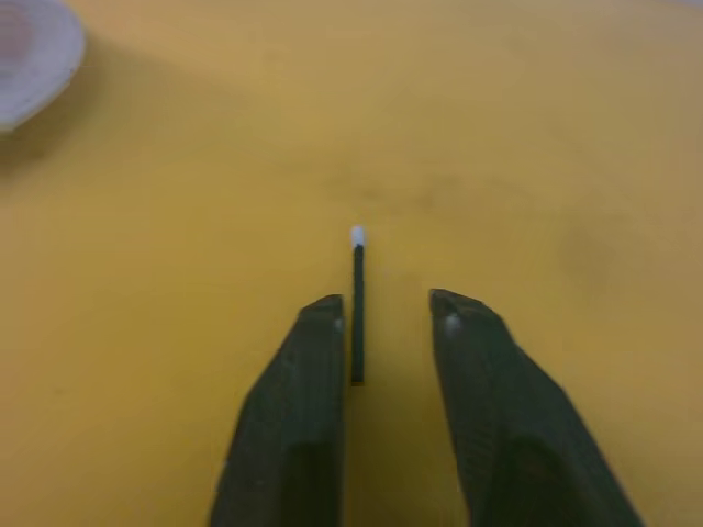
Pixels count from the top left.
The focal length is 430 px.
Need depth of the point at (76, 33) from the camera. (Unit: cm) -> 14.3 cm.
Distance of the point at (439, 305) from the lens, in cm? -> 9.2 cm.
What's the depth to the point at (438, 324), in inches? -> 3.4 in.
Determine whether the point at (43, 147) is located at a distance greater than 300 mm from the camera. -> No.
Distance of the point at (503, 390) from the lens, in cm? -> 6.5 cm.
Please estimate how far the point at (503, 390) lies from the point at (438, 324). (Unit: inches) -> 0.9 in.
